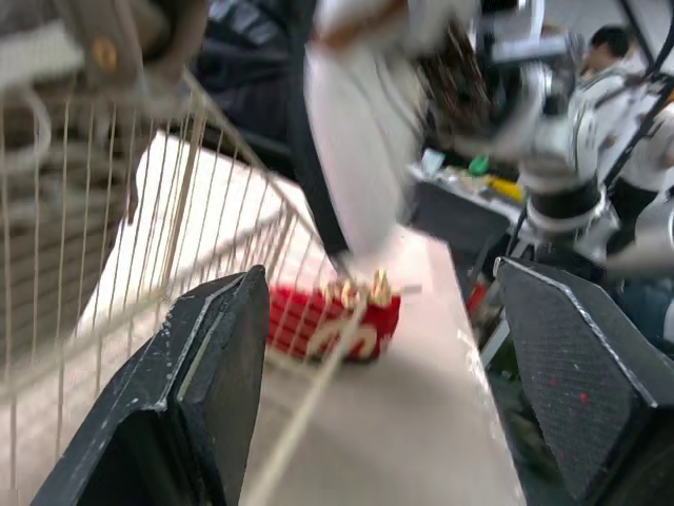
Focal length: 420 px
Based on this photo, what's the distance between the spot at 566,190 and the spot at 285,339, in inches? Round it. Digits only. 10
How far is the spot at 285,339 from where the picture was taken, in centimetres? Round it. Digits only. 34
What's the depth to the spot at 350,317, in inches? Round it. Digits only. 14
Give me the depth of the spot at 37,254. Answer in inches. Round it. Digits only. 7
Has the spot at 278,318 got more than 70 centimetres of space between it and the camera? No.
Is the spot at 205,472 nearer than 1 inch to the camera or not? No.
